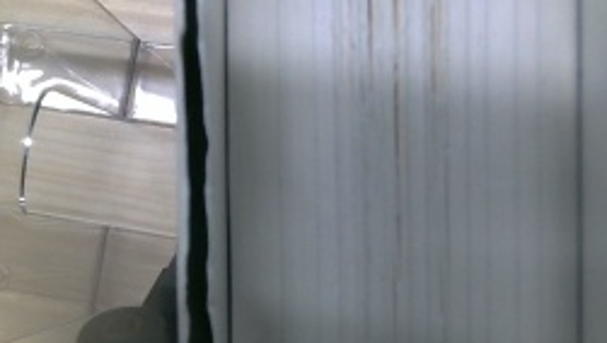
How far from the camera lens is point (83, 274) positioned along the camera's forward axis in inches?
10.61

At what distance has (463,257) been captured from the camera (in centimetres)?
5.6

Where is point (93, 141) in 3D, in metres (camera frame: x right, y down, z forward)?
(-0.109, -0.015, 0.275)

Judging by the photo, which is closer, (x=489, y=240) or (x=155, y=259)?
(x=489, y=240)

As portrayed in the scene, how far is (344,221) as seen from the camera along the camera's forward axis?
2.26 inches

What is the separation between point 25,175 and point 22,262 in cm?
4.6

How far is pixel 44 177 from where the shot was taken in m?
0.28

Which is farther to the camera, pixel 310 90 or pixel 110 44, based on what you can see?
pixel 110 44

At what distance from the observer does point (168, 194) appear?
0.27m

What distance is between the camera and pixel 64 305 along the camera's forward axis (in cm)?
26.9

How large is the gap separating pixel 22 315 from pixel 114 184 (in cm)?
8.3

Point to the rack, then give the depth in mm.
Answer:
[27,170], 277 mm

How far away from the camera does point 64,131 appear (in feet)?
0.91

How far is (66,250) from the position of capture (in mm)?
271

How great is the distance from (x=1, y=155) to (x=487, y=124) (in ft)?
0.94

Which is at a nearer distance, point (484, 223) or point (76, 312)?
point (484, 223)

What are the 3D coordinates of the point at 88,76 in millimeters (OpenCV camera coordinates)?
(-111, -49, 277)
